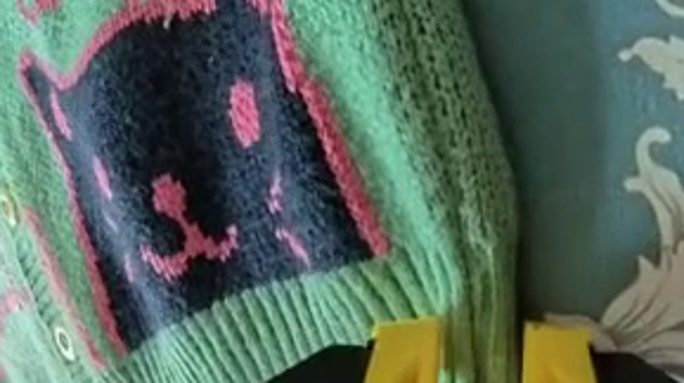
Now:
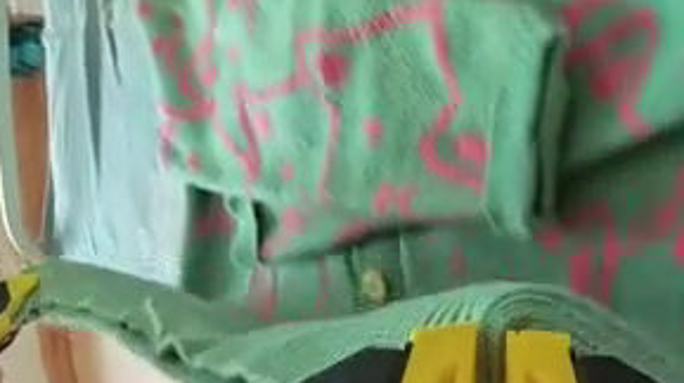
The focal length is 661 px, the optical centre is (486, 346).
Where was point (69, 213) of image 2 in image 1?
out of view
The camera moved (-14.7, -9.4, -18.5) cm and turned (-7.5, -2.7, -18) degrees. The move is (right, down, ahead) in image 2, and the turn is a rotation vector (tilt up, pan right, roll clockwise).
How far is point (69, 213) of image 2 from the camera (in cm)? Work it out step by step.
Match in image 1: out of view, so can't triangulate
Depth by eye ≈ 107.7 cm
